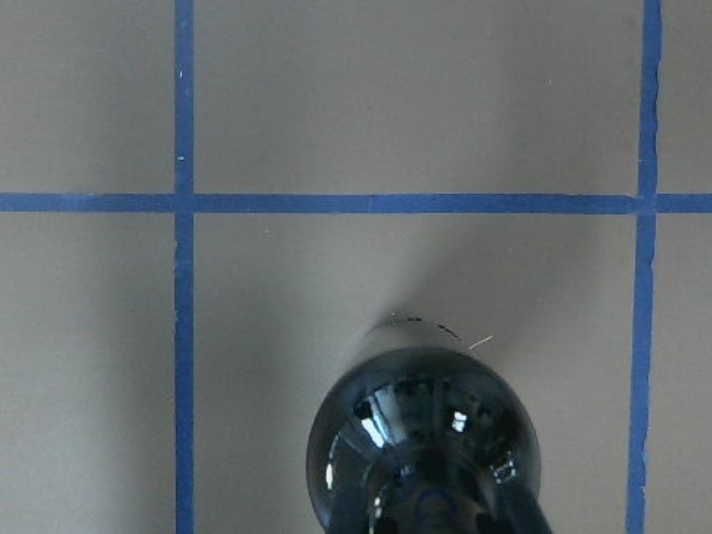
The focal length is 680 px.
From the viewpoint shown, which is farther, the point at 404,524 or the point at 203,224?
the point at 203,224

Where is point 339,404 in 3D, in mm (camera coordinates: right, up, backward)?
(-5, -42, -207)

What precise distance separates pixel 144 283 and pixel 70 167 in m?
0.073

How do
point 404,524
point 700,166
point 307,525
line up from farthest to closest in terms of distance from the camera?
point 307,525, point 700,166, point 404,524

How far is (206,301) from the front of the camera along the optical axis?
14.47 inches

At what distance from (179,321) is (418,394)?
8.04 inches

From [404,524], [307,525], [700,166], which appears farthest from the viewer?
[307,525]

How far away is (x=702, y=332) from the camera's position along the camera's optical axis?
0.348m

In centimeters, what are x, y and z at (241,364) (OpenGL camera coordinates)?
(-6.1, -5.2, -36.8)

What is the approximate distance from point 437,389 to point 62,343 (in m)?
0.253

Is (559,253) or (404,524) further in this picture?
(559,253)

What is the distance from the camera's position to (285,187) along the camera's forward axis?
36.1 centimetres

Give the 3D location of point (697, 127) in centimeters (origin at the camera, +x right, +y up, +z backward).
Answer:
(17.6, 7.1, -34.4)

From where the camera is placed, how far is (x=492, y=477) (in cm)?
18.3

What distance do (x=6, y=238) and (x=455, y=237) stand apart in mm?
240

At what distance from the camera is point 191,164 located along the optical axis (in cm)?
36.5

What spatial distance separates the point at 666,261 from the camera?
0.348 meters

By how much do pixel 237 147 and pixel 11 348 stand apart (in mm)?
165

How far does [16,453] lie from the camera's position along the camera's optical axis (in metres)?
0.380

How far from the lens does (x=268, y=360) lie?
1.202 feet

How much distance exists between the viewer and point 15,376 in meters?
0.378

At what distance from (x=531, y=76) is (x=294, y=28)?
0.125 meters
